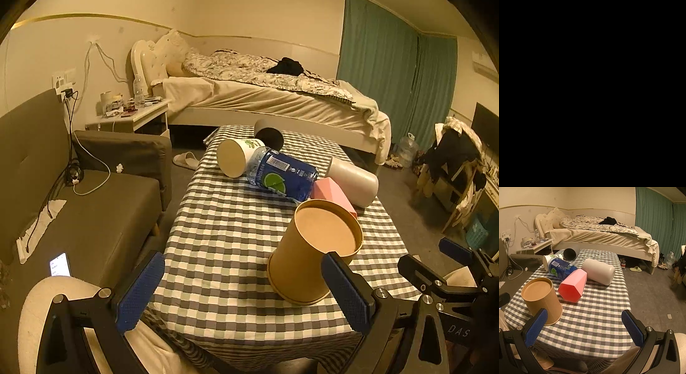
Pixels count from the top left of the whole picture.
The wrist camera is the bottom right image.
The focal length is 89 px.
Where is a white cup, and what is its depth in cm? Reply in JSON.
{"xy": [599, 271], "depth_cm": 27.1}
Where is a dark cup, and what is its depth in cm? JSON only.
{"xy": [570, 254], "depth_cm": 43.6}
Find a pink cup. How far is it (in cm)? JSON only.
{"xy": [573, 285], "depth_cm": 21.1}
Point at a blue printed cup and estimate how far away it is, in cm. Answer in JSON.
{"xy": [562, 269], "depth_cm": 27.1}
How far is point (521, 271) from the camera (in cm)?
76.9
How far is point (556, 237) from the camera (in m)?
1.279
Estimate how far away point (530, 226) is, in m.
1.035
